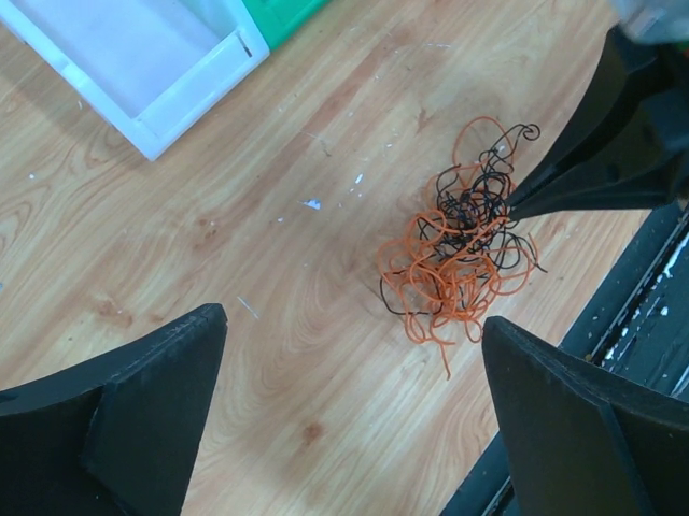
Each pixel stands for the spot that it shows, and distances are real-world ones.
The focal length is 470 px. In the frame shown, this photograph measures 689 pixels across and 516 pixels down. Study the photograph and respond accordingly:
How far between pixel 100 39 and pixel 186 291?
207 millimetres

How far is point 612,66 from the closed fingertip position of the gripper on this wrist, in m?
0.145

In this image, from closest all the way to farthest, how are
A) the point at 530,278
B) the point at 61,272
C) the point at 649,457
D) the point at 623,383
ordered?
1. the point at 649,457
2. the point at 623,383
3. the point at 61,272
4. the point at 530,278

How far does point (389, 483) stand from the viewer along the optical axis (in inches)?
13.57

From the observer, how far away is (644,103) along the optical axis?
16.4cm

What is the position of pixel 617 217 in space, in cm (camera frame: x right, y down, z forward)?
(23.5, -3.5, 39.3)

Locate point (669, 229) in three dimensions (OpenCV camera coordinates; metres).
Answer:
(0.287, -0.025, 0.401)

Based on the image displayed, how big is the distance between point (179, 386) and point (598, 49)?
0.457 meters

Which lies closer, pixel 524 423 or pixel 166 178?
pixel 524 423

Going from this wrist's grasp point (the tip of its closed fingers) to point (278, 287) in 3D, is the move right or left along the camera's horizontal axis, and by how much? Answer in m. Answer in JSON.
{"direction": "left", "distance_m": 0.053}

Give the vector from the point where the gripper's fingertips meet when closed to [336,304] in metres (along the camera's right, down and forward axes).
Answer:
(-0.009, 0.016, 0.208)

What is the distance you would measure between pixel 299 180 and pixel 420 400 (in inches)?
7.67

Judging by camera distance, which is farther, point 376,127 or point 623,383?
point 376,127

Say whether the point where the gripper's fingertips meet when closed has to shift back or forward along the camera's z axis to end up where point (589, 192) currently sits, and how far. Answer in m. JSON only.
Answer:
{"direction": "forward", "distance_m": 0.070}

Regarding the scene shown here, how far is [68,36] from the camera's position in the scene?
35.8cm

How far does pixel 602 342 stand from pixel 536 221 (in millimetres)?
115

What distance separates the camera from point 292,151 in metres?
0.368

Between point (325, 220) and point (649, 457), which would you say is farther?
point (325, 220)

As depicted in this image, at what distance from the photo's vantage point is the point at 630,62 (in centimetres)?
17.2

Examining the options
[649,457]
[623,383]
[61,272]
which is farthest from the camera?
[61,272]

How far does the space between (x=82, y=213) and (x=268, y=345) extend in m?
0.168

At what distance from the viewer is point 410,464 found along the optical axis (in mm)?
348

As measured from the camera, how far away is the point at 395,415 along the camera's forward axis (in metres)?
0.352

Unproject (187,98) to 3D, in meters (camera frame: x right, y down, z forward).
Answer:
(-0.108, -0.111, 0.324)

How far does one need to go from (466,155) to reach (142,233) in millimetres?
263

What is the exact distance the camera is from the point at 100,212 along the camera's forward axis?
347 mm

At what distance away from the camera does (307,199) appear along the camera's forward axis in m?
0.365
